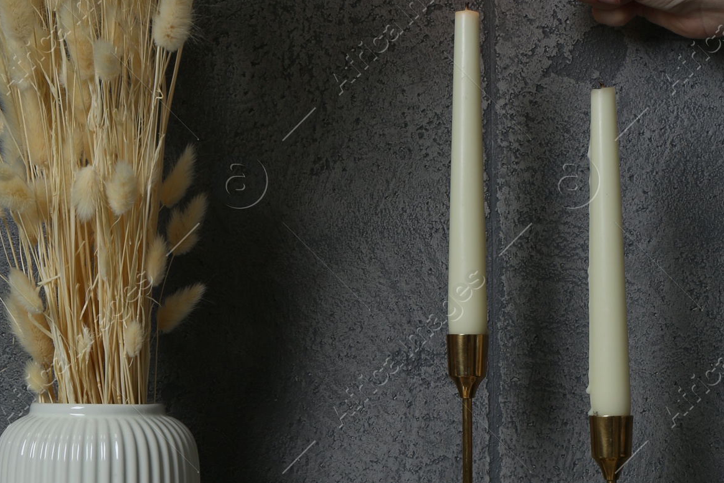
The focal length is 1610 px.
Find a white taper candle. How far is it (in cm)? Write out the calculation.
Position in the image: (607, 263)
Edge pixels: (604, 87), (610, 413)
Span in pixels = sqrt((610 - 604)^2 + (413 - 87)^2) = 326 px
True span ≈ 22.4 cm
Distance = focal length * true span / span in pixels = 1610 * 22.4 / 326 = 110.6 cm
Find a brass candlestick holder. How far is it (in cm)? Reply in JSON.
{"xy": [468, 383], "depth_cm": 113.7}
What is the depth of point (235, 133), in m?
1.280
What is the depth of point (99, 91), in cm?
108.5
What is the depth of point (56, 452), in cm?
107.9
